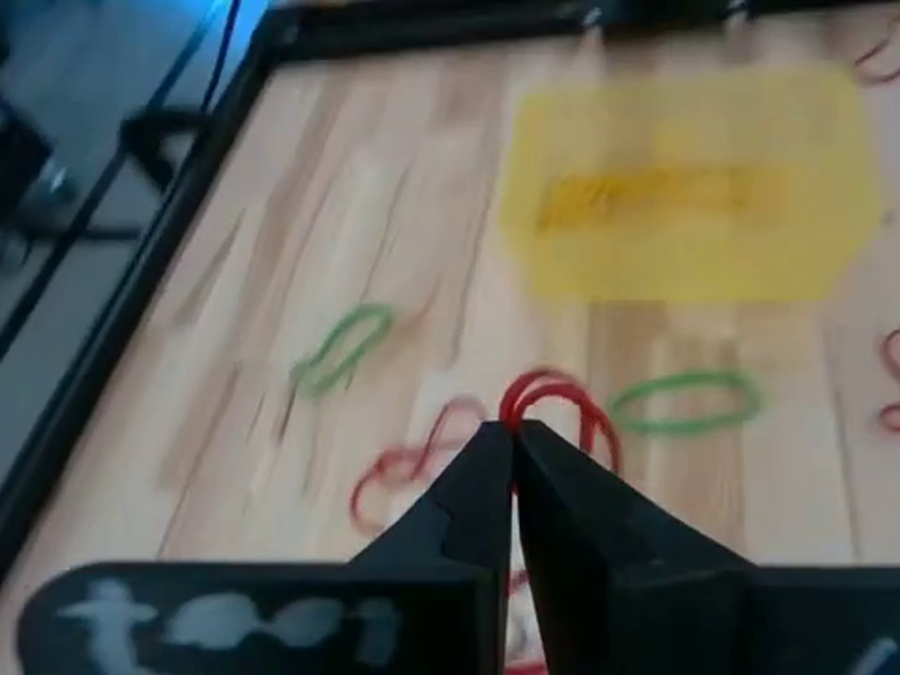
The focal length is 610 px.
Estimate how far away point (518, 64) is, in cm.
50.8
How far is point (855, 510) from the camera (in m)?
0.275
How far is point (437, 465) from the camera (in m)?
0.332
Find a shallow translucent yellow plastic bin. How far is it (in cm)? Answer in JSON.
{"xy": [690, 188], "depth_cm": 39.3}
